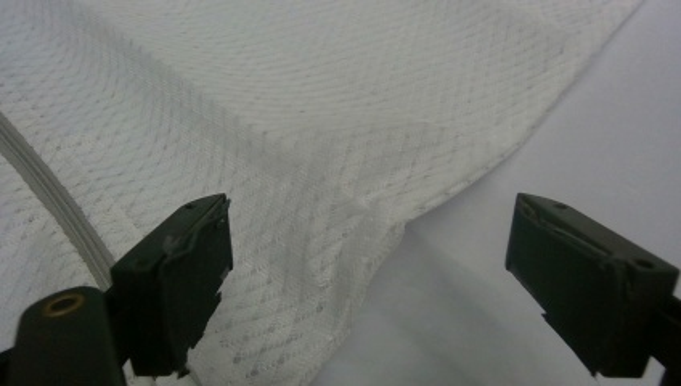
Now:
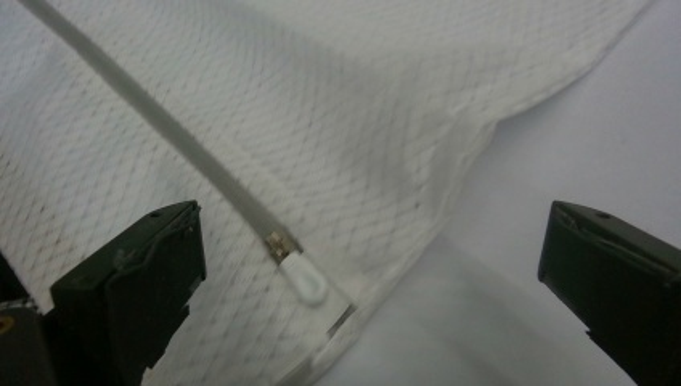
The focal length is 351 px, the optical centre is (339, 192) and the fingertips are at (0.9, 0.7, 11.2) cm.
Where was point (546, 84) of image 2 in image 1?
[467, 172]
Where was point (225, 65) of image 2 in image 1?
[130, 120]
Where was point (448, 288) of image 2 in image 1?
out of view
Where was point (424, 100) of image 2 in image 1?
[335, 187]
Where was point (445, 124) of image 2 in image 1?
[356, 216]
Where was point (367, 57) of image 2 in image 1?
[277, 130]
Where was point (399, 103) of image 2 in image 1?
[307, 188]
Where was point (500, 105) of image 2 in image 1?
[413, 199]
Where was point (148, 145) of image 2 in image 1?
[23, 215]
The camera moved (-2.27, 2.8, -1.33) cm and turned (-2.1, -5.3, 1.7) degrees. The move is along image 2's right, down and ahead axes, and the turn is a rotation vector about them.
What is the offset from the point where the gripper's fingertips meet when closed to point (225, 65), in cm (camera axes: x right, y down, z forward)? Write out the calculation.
Match in image 1: (130, 120)
Lens distortion: small
Corrected for the turn = (130, 120) rotated by (2.1, 5.3, -1.7) degrees = (168, 116)
Parallax in x = 168 - 225 = -57 px
Pixels from centre = 168 - 339 = -171 px
Depth = (focal length × move right - pixels from centre × move ahead) / parallax = (351 × (-2.27) - (-171) × (-1.33)) / (-57) = (-796.77 - 227.43) / (-57) = -1024.2 / (-57) = 18.0 cm
Right of the camera ≈ -5.9 cm
Down from the camera ≈ -6.6 cm
Offset = (right, down, depth) - fingertips = (-5.9, -6.6, 18.0) - (0.9, 0.7, 11.2) = (-6.8, -7.3, 6.8) cm
Between the fingers? no
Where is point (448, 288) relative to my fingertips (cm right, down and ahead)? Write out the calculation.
Match in image 1: out of view, so can't triangulate
Depth ≈ 12.5 cm
Right of the camera = (x - centre x) × depth / focal length = (448 - 339) × 12.5 / 351 = 3.9 cm
Down from the camera = (y - centre y) × depth / focal length = (288 - 192) × 12.5 / 351 = 3.4 cm
Offset = (right, down, depth) - fingertips = (3.9, 3.4, 12.5) - (0.9, 0.7, 11.2) = (3.0, 2.7, 1.3) cm
Between the fingers? no
